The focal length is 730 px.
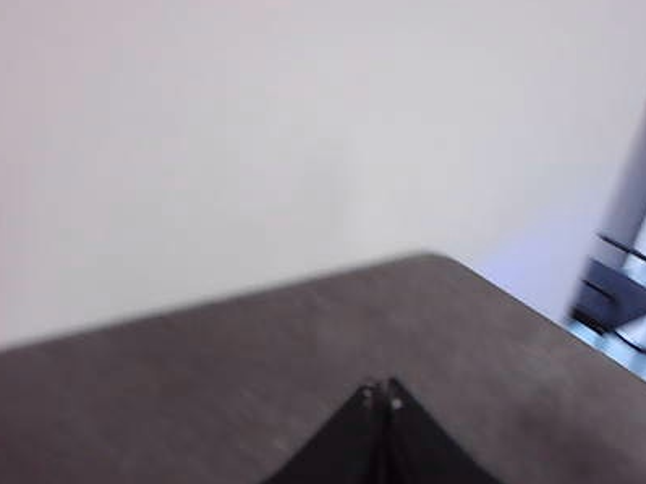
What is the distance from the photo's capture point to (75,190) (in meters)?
0.84

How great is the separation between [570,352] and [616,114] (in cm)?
69.3

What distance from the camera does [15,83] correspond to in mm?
743

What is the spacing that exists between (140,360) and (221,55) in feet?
1.21

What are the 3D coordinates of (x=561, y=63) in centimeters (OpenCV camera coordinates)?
(43.4, -32.6, 132.2)

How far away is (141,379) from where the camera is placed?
0.86 metres

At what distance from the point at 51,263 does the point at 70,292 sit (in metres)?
0.05

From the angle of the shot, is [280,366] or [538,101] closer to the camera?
[280,366]

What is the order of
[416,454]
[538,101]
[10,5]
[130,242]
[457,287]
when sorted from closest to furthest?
[416,454], [10,5], [130,242], [457,287], [538,101]

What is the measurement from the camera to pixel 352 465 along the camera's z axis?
0.316 ft

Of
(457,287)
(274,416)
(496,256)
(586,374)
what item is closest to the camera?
(274,416)

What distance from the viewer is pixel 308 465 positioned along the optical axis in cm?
9.6

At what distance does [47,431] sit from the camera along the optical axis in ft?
2.48

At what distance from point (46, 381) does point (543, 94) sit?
3.157 feet

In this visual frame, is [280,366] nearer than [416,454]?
No

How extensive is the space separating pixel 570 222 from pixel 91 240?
1.14 meters

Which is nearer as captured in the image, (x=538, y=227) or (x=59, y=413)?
(x=59, y=413)

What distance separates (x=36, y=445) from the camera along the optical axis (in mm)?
738

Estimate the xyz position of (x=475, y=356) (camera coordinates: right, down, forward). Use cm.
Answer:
(21.4, 16.3, 102.0)

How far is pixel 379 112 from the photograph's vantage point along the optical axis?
108.2 centimetres

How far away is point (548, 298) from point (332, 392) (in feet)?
3.41

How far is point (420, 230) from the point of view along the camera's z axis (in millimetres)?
1289

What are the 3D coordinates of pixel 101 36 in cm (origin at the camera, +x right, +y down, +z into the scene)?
(-22.3, -20.8, 77.2)
